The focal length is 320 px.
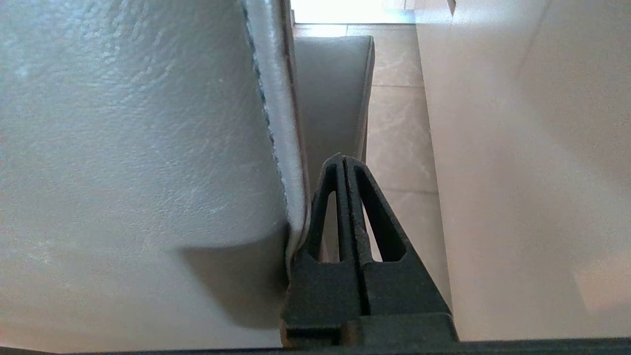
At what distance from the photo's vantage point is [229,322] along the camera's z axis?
4.47 inches

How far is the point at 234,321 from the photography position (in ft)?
0.37

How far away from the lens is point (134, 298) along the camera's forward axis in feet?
0.37

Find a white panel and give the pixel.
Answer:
(517,148)
